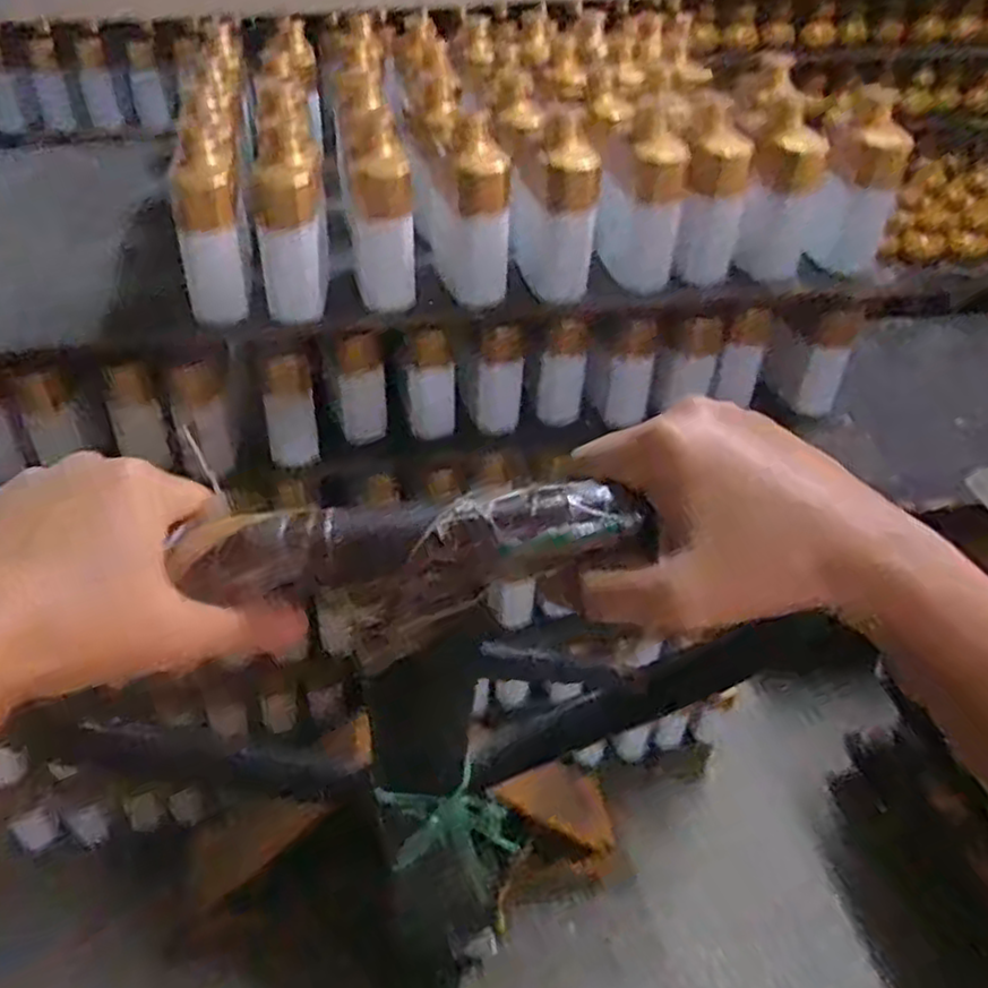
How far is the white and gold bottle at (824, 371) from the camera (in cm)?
89.1
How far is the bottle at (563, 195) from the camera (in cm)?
76.8
